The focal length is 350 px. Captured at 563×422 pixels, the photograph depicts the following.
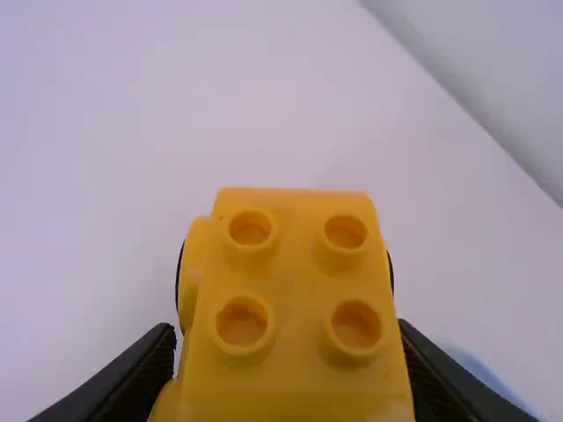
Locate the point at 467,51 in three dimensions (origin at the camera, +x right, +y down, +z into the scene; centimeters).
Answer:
(15.9, -14.1, 29.4)

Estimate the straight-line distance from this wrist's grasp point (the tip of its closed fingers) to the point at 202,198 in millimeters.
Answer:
132

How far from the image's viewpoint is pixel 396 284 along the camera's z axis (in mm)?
242

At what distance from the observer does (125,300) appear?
0.595 feet

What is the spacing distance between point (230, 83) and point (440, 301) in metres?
0.216

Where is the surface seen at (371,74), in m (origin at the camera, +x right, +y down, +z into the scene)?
(0.074, -0.117, 0.286)

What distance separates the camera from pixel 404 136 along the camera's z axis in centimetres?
28.1

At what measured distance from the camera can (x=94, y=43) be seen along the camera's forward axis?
21.0 centimetres

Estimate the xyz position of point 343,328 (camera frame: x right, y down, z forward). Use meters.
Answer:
(0.011, 0.021, 0.065)

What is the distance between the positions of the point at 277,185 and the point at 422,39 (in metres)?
0.205

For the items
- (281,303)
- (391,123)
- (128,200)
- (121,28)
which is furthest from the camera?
(391,123)

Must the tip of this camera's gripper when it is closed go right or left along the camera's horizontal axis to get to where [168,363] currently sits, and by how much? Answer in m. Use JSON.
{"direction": "left", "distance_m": 0.030}

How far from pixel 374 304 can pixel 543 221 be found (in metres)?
0.336

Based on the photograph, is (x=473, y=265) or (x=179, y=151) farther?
(x=473, y=265)

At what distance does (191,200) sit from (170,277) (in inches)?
1.84

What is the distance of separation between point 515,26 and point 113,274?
0.331 metres

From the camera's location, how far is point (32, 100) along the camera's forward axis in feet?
0.622

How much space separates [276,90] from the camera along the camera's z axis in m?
0.249

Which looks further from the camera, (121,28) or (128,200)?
(121,28)

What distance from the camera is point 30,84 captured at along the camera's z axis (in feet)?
0.627

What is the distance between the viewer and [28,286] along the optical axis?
16.8cm

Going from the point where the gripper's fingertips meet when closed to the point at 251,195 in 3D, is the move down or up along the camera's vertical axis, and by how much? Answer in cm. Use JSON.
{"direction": "up", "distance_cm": 3.9}

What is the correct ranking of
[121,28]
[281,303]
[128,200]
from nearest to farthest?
1. [281,303]
2. [128,200]
3. [121,28]

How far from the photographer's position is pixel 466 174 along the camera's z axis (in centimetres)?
29.5

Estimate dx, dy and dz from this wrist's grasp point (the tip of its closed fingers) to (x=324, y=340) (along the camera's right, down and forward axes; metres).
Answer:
(0.006, -0.013, -0.035)

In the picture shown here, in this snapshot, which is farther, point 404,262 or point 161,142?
point 404,262

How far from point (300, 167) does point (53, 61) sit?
0.530ft
